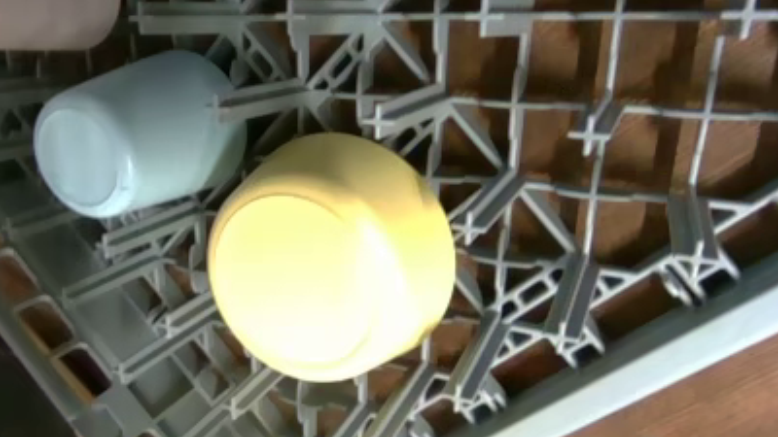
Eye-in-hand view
Operator: Could a parallel gripper set to 20 centimeters close around the yellow bowl at column 331, row 243? Return a boolean.
Robot: true
Operator: At what distance from the camera does the yellow bowl at column 331, row 243 appear? Tell me briefly.
Robot: Somewhere near 26.0 centimeters.
